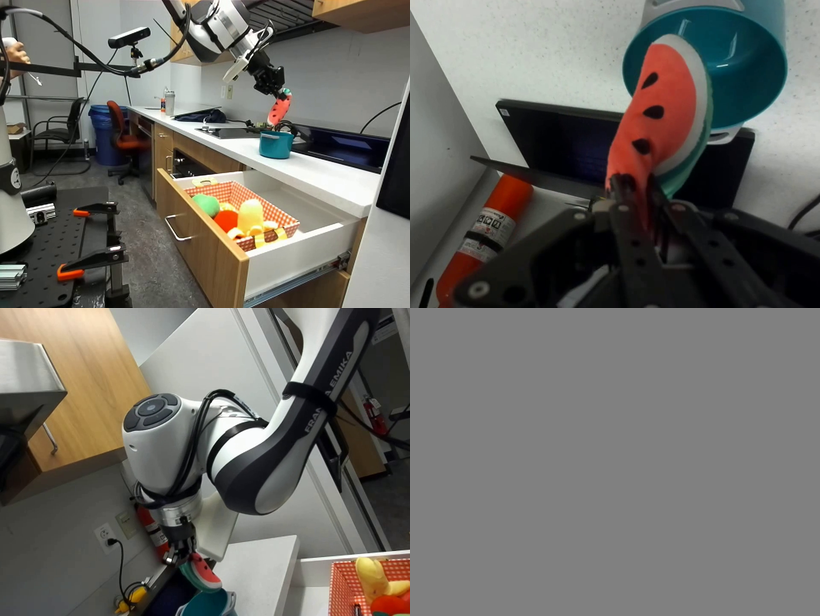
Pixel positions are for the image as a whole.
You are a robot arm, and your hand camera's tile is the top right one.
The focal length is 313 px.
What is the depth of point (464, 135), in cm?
69.2
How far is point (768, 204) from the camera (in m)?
0.441
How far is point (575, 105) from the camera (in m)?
0.434
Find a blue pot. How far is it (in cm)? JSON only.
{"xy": [749, 81], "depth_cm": 25.9}
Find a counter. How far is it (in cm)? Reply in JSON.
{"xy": [563, 59], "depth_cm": 37.9}
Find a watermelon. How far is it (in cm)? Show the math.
Position in the image: (669, 96)
Opposite edges: (622, 117), (703, 148)
Size in the image = √((703 − 622)² + (148 − 117)²) = 87 px
Real size ≈ 4.7 cm
Depth = focal length × real size / size in the image = 313 × 4.7 / 87 = 16.9 cm
